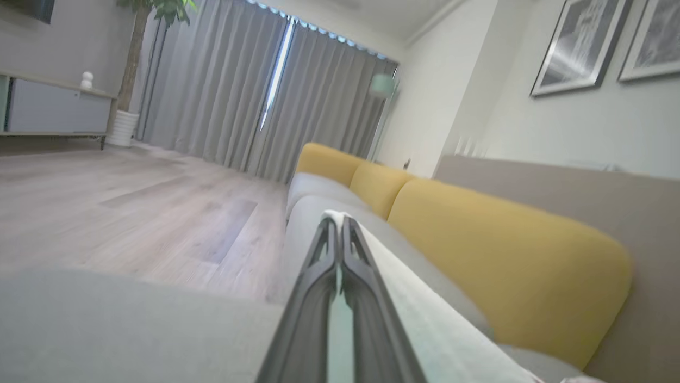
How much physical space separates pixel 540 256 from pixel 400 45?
3.591m

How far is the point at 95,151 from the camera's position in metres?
2.209

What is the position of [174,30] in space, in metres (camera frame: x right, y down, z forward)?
(-1.988, -1.944, 3.172)

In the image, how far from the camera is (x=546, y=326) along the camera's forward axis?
66.9cm

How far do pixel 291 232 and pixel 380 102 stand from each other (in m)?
2.988

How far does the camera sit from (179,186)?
2.041m

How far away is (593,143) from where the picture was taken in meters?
1.196

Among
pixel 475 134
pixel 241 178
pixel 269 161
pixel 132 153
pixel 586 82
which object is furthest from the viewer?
pixel 269 161

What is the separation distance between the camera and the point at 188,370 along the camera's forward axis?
0.838 feet

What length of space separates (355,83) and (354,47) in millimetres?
454

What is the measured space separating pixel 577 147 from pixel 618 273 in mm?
838

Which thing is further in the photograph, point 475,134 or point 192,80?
point 192,80

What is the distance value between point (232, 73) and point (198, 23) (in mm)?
676

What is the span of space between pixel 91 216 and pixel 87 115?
1.369 m

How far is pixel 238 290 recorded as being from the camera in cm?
103.6

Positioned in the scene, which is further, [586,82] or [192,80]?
[192,80]

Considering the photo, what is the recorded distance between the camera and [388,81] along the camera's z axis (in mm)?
3149

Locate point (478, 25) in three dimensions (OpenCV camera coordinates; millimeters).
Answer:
(1022, -1233, 1992)

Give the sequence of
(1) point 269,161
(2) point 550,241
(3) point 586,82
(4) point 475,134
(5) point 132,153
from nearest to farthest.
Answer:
(2) point 550,241 → (3) point 586,82 → (4) point 475,134 → (5) point 132,153 → (1) point 269,161

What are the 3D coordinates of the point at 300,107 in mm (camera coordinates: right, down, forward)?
(-528, -1106, 3568)

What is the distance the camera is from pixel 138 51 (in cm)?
258.9

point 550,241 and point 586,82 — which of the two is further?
point 586,82

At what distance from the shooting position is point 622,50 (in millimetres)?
1184
